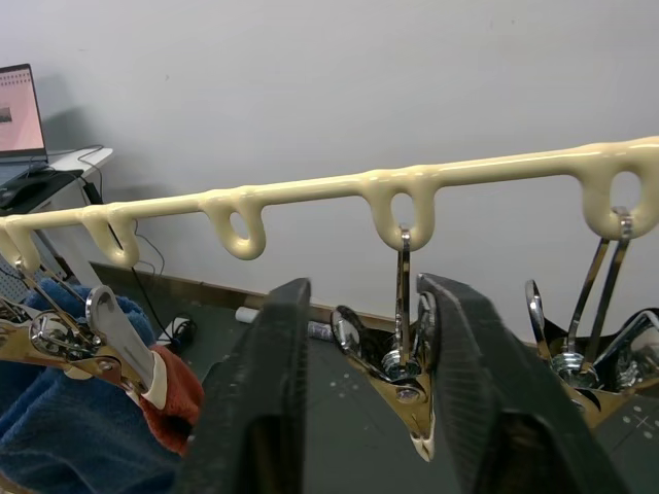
estimated depth of the laptop screen at (15, 108) = 95 centimeters
estimated depth of the spot at (302, 86) = 81 centimeters
estimated depth of the spot at (216, 24) = 80 centimeters
estimated depth of the spot at (411, 19) = 68 centimeters
estimated depth of the spot at (29, 344) = 13 centimeters
estimated depth of the spot at (429, 375) = 10 centimeters
